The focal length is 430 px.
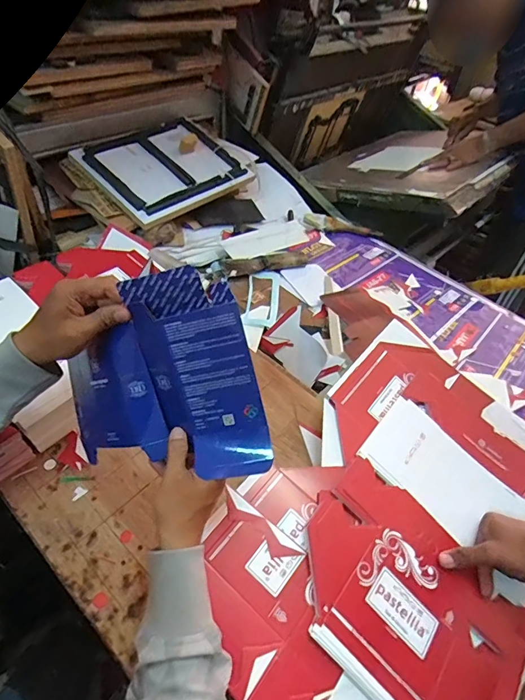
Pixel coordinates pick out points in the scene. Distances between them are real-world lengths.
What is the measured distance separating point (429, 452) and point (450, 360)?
25.3cm

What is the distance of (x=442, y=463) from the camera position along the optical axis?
608 millimetres

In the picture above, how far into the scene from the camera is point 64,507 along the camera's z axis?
0.54 m

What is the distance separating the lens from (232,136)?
1.25 meters

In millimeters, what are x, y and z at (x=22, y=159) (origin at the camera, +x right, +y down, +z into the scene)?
(-456, -362, 810)

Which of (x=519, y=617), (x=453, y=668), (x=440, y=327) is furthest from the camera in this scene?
(x=440, y=327)

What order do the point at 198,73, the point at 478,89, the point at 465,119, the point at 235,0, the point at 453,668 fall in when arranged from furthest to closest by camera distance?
the point at 478,89
the point at 465,119
the point at 198,73
the point at 235,0
the point at 453,668

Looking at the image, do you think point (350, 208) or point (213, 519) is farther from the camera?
point (350, 208)

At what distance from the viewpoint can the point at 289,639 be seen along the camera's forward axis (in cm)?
45.1

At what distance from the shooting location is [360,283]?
36.99 inches

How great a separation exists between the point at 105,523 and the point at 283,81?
124.8 cm

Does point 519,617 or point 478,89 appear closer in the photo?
point 519,617

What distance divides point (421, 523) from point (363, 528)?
0.283 feet

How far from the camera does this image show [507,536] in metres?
0.52

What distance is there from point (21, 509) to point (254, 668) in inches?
13.20

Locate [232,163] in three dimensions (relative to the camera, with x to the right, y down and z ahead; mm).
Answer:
(-74, -466, 1066)

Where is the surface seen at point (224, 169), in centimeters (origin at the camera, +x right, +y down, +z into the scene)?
(-9.2, -43.7, 103.2)

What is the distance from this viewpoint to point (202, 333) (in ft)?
1.43

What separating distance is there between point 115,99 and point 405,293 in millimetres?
778

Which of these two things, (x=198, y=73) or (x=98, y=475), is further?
(x=198, y=73)

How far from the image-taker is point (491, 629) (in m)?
0.52

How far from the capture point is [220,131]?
123.6 cm

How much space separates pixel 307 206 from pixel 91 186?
56.3 cm
